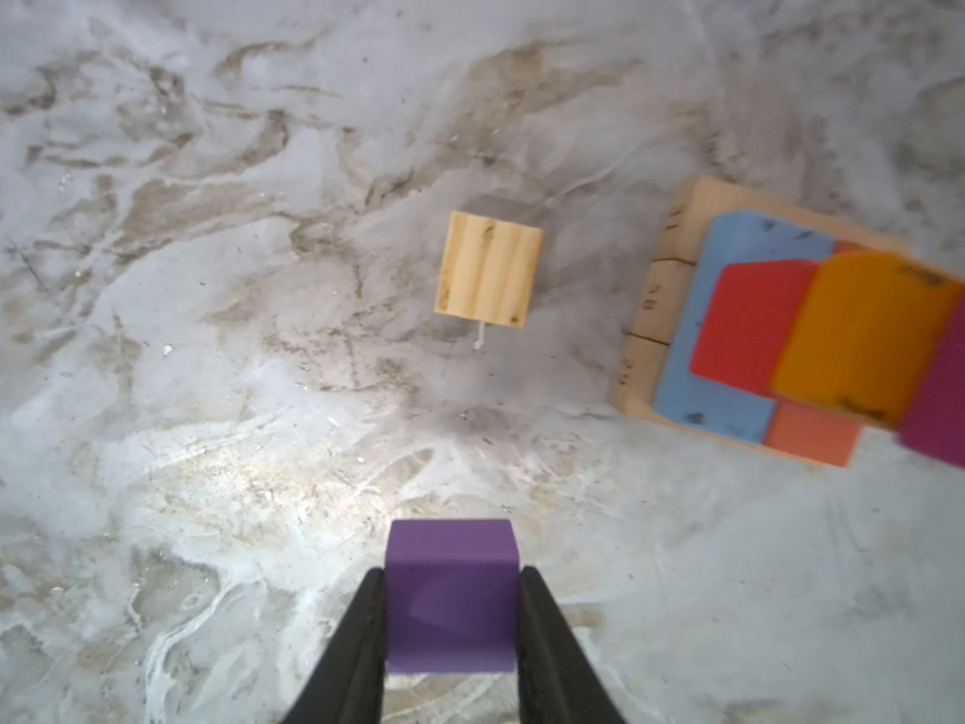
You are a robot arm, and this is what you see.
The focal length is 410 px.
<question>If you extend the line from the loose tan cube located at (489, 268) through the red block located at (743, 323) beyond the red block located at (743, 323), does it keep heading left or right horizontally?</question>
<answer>right</answer>
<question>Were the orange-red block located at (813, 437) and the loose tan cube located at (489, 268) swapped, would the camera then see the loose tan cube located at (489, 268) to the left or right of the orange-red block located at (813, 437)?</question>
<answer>right</answer>
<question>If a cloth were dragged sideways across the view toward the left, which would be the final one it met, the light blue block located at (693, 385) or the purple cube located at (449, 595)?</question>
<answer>the purple cube</answer>
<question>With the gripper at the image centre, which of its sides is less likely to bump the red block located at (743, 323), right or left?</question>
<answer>left</answer>
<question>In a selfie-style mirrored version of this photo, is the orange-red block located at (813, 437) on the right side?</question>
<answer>no</answer>
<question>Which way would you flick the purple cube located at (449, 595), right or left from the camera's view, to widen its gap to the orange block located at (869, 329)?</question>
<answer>left</answer>
